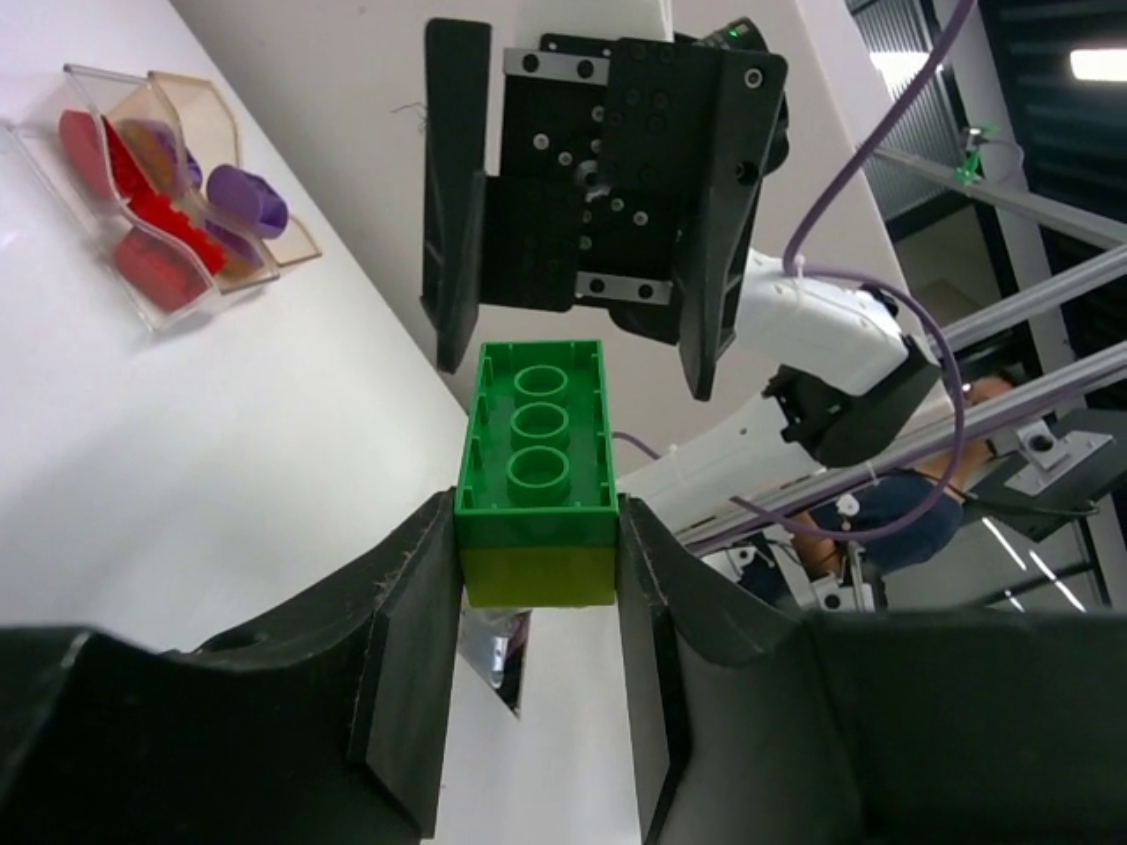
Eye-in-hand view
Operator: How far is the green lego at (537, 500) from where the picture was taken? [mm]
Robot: 134 millimetres.
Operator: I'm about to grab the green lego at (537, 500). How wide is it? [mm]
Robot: 31 millimetres.
